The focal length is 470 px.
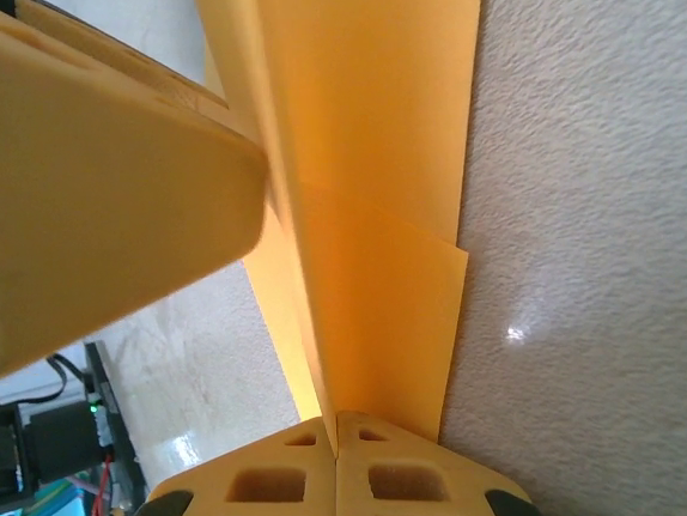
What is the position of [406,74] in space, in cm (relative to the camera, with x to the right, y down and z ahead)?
(0.9, -2.7, 7.0)

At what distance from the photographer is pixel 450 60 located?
6.5 cm

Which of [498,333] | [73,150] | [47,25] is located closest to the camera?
[73,150]

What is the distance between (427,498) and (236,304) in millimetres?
92

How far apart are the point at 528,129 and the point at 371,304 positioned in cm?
3.9

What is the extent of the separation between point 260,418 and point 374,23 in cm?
11.8

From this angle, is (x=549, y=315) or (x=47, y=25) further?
(x=47, y=25)

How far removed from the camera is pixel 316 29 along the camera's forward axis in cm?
7.7

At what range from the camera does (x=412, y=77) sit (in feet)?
0.23

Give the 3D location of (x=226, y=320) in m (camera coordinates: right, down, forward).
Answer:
(-0.039, 0.021, 0.157)

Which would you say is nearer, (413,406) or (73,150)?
(73,150)

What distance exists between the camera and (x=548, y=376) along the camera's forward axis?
0.06 metres

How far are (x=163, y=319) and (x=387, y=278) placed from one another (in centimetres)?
18.0

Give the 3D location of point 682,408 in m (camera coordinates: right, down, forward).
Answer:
(0.036, 0.016, 0.049)

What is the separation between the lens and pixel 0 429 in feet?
1.25

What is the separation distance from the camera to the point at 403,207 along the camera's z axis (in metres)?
0.08

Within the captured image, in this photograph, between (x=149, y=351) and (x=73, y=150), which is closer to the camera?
(x=73, y=150)

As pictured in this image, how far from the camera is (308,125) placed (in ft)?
0.27

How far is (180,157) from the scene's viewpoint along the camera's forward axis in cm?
5.4

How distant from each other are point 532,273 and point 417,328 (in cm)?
2.3

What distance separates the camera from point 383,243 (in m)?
0.08

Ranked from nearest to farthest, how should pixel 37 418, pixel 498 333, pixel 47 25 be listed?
pixel 498 333, pixel 47 25, pixel 37 418
